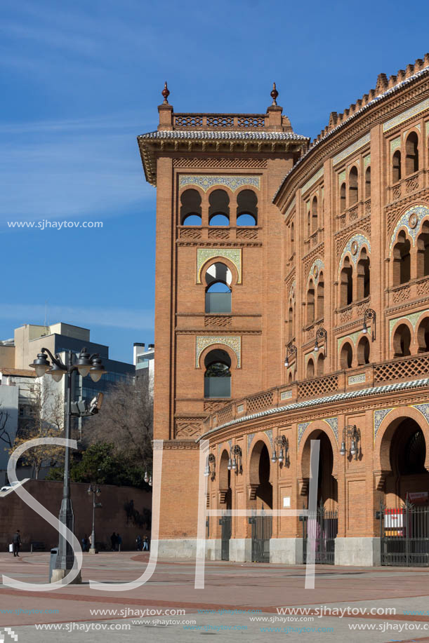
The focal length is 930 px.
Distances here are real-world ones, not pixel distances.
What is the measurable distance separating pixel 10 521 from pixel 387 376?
38.0 meters

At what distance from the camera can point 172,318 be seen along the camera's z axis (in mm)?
46125

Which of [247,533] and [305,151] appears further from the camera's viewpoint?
[305,151]

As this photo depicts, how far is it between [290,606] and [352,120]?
25.8 metres

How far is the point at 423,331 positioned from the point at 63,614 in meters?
22.2

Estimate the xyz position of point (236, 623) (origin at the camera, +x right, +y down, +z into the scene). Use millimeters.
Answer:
(269, 3623, 11094)

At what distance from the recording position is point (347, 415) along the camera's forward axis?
29.0 meters

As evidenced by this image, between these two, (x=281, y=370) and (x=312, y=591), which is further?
(x=281, y=370)

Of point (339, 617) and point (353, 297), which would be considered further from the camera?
point (353, 297)

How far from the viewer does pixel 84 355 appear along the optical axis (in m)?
20.8

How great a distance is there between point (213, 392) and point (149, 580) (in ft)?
81.3

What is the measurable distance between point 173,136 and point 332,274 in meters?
13.4

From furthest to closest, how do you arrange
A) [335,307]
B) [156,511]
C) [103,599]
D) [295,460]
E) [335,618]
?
[156,511] → [335,307] → [295,460] → [103,599] → [335,618]

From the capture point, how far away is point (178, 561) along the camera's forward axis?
125 ft

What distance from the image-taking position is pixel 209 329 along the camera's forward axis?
46.0 m

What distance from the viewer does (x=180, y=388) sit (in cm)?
4559

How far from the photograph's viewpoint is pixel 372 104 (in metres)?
34.3

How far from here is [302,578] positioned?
21328mm

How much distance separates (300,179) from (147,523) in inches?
1466

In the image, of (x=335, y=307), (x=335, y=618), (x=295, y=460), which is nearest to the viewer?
(x=335, y=618)

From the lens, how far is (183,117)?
47.4 m

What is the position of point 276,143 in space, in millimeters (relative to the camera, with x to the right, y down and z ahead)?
(3078, -8884, 46156)

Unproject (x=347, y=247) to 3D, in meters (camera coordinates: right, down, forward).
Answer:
(5.27, -2.93, 36.78)
